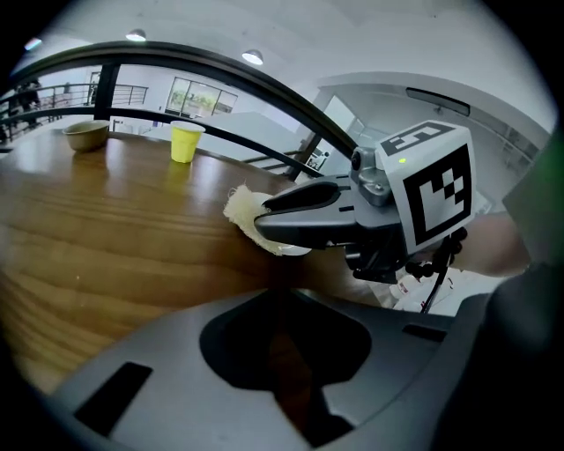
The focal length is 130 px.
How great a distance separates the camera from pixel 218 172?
29.5cm

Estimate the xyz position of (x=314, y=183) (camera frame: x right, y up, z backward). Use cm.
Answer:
(4.1, 5.1, -16.1)

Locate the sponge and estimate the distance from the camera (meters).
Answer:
(242,209), 0.146 meters

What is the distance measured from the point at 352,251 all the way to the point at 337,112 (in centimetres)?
418.4

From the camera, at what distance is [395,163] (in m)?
0.059

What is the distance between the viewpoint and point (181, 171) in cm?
22.6

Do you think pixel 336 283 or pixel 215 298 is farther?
pixel 336 283

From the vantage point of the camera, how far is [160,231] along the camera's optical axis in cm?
12.6

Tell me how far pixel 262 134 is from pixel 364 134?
3.206 m

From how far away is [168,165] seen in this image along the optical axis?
0.218 m

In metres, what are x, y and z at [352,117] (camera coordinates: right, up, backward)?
(1.985, 2.980, -2.874)

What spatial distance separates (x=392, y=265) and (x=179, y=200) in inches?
10.82

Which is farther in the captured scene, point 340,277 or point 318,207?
point 340,277

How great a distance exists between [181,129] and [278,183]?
310 mm

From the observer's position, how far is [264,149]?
1.633 ft

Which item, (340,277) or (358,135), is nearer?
(340,277)

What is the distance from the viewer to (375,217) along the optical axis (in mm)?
81

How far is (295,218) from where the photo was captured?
11.9 cm
